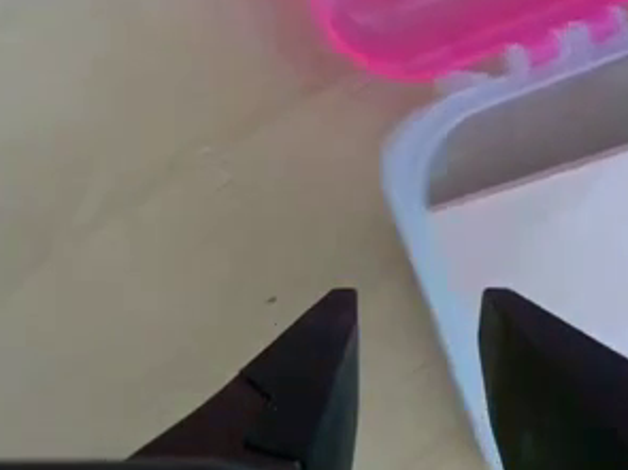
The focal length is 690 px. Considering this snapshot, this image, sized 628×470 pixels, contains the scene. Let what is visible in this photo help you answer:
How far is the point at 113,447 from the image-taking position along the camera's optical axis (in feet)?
0.550

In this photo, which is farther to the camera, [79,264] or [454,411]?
[454,411]

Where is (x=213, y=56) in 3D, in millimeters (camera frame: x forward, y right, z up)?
(151, -22, 39)

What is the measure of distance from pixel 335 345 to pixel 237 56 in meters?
0.089

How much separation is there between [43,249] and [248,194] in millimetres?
46

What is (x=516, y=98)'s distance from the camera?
15.4 centimetres

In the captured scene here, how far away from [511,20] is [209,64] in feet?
0.229

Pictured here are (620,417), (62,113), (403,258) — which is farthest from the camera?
(403,258)

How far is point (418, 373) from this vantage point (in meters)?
0.179

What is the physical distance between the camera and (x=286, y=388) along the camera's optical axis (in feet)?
0.239

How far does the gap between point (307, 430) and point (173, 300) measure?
103 mm

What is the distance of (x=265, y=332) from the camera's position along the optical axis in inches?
6.63

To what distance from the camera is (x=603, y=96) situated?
0.512 ft

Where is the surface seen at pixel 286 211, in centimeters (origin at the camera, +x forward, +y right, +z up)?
(16.2, -0.6, 0.6)

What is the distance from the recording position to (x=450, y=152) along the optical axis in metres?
0.155

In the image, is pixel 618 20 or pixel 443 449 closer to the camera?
pixel 618 20

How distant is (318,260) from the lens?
0.547 feet

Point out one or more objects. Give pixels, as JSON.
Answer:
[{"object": "clear plastic box", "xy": [414, 177]}]
